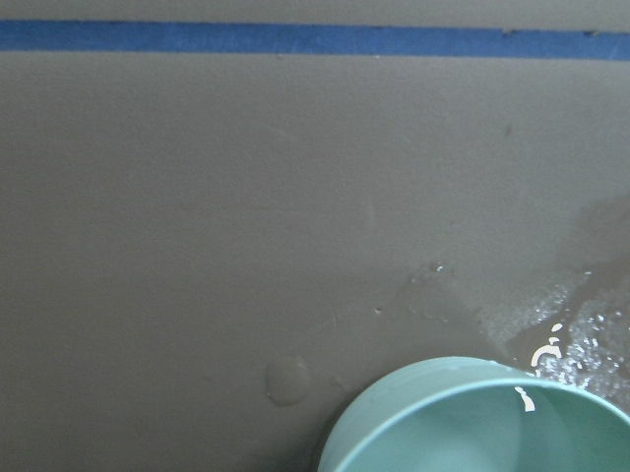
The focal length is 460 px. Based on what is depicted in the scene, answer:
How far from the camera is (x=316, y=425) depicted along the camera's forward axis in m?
0.17

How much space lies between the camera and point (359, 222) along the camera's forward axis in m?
0.16

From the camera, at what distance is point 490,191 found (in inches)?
6.56

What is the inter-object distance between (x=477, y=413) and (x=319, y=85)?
13.3 cm

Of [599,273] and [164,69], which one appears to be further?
[599,273]

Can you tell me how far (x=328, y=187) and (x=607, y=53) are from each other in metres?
0.11

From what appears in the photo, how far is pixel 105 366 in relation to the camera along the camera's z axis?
6.36 inches

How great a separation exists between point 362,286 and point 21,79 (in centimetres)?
13.3

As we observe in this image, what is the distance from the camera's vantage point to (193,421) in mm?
167

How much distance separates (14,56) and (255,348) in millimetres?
125

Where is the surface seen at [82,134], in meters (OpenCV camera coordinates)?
(-0.077, -0.035, 0.151)

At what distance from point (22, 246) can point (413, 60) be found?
5.80 inches

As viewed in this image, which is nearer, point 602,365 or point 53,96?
point 53,96

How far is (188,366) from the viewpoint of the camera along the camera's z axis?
164mm

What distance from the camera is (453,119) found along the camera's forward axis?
162 mm

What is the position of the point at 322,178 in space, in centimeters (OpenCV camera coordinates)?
(0.2, -2.1, 16.0)

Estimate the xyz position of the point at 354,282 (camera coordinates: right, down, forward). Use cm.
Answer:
(1.4, 1.6, 16.6)

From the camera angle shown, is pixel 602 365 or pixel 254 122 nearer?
pixel 254 122

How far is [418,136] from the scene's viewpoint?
0.530 ft

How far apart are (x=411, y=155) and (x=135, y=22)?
10.2 cm

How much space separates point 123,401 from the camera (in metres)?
0.16
